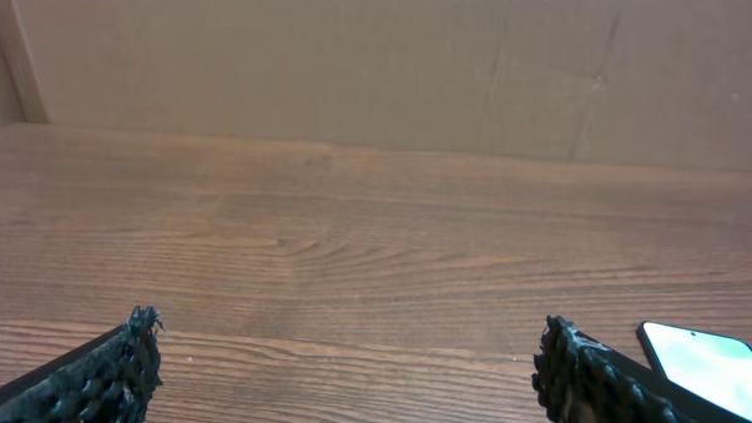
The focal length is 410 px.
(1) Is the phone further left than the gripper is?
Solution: no
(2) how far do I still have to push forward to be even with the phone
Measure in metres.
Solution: 0.141
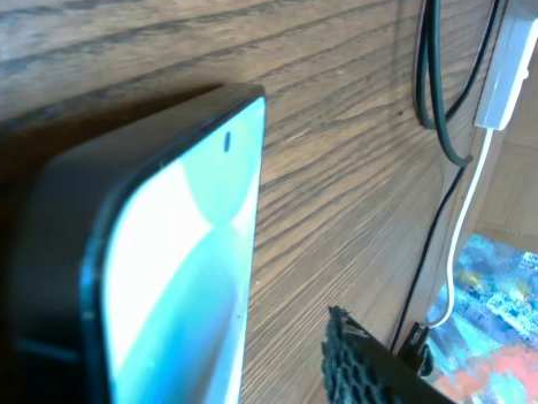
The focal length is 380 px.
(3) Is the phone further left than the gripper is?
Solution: yes
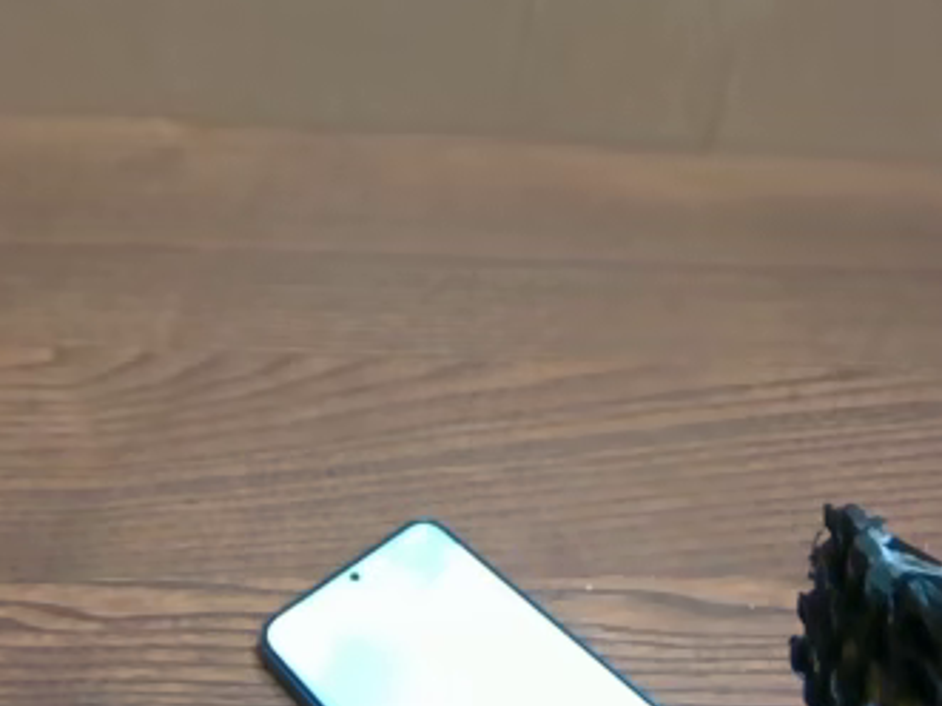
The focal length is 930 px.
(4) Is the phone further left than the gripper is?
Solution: no
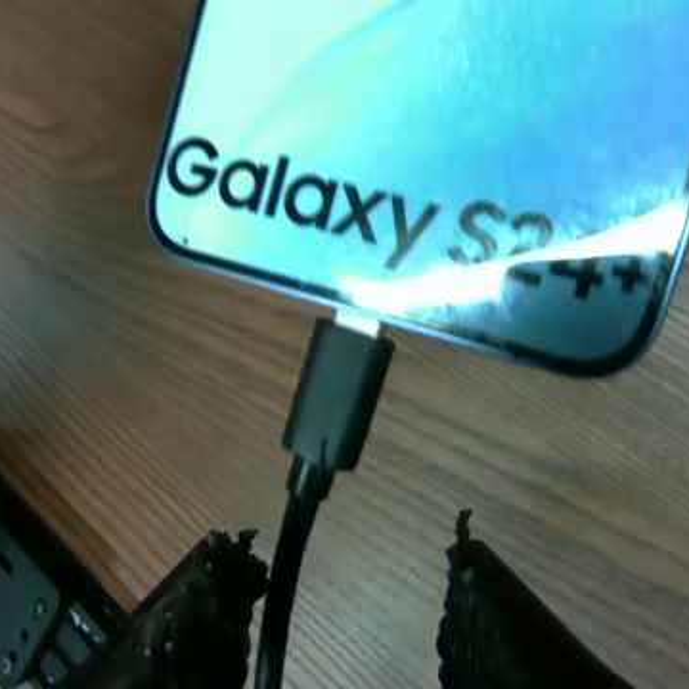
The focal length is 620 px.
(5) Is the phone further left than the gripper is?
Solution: no
